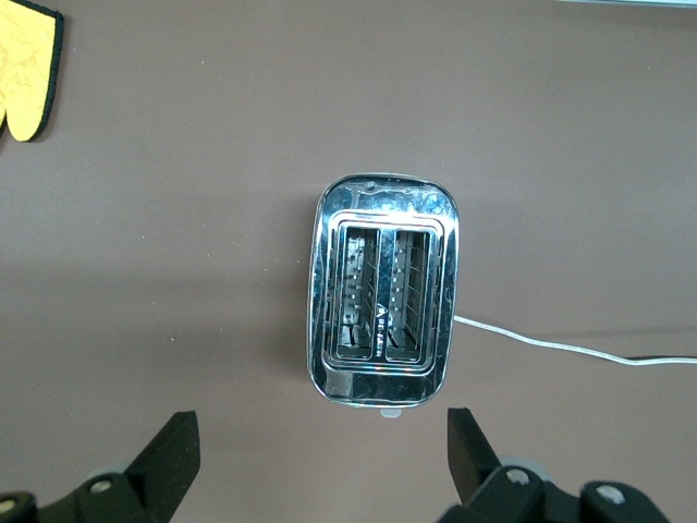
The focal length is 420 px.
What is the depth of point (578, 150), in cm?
61.6
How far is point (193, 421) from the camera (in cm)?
14.4
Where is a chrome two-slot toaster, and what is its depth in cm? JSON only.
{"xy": [383, 295], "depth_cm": 43.7}
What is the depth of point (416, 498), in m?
0.646
